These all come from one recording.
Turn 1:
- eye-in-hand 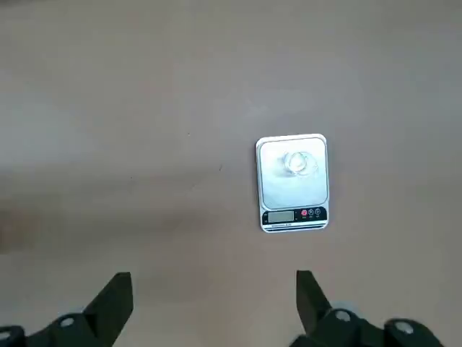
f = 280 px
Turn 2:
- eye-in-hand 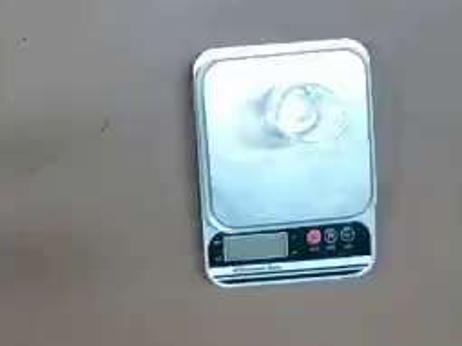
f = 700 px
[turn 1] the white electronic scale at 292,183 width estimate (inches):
5.8
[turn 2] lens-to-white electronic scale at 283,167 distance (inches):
22.8
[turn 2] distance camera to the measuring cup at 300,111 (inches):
22.4
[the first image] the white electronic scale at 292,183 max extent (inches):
8.1
